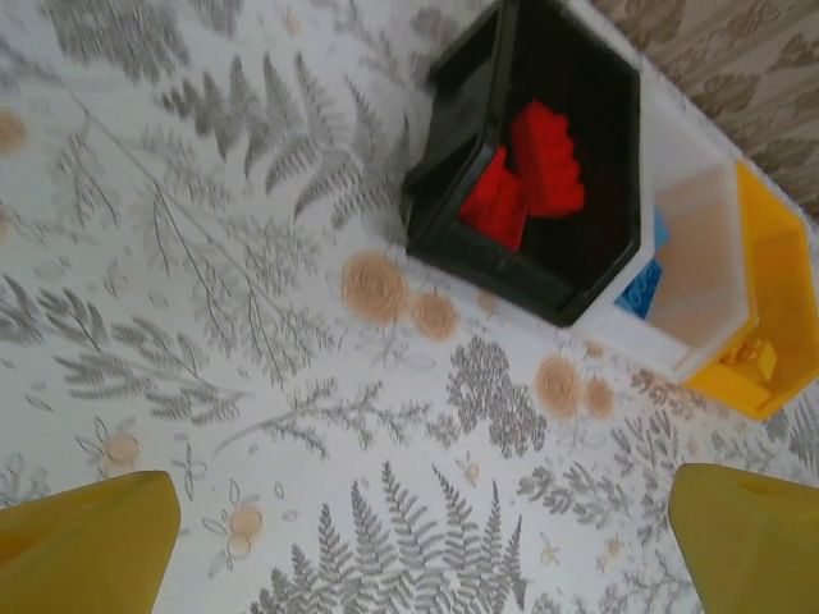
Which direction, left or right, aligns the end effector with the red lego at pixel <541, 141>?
Right
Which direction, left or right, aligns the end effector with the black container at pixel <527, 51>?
Right
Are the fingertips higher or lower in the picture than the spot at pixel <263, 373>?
Lower
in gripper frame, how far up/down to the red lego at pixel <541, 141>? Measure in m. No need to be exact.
Up 0.03 m
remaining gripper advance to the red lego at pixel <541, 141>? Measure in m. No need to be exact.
0.26 m
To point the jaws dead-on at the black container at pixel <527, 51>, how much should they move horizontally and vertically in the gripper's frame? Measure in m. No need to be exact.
Right 0.07 m / up 0.08 m
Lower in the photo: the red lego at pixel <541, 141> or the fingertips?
The fingertips
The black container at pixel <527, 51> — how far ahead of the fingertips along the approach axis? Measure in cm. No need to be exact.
29 cm
